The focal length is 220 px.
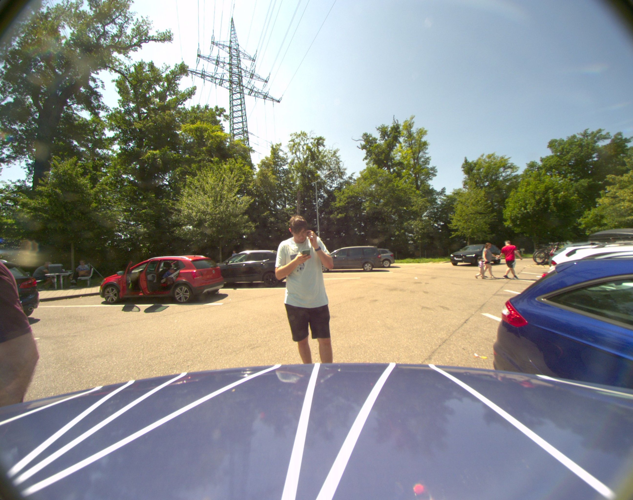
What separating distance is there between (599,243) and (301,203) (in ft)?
81.9

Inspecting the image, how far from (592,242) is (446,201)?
102ft

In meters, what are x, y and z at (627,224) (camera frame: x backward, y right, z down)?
(-13.86, 19.28, -1.74)

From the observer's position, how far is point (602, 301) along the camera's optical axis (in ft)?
4.38

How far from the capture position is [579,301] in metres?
1.44

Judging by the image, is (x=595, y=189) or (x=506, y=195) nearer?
(x=506, y=195)

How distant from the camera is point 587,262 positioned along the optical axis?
11.0 feet

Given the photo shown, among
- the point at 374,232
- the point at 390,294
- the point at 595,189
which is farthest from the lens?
the point at 595,189

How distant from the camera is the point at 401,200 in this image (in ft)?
95.2

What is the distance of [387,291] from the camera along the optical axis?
8567 millimetres

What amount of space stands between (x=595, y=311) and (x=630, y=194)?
72.9 feet

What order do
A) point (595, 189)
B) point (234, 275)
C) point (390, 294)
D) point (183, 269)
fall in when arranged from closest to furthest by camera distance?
point (183, 269), point (390, 294), point (234, 275), point (595, 189)

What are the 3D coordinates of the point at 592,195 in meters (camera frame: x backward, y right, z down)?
(-45.11, 55.74, -11.44)

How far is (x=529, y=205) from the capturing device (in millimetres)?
24431

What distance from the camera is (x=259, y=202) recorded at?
77.8 feet

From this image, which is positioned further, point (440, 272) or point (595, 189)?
point (595, 189)

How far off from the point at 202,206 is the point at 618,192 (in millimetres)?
27493

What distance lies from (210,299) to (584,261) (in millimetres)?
9431

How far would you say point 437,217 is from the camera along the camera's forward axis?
34395mm

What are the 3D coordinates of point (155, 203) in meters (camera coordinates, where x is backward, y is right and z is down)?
(-20.25, -14.73, -4.51)

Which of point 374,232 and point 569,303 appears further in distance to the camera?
point 374,232

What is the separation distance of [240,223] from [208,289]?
9.62 meters

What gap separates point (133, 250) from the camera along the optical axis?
1951 centimetres
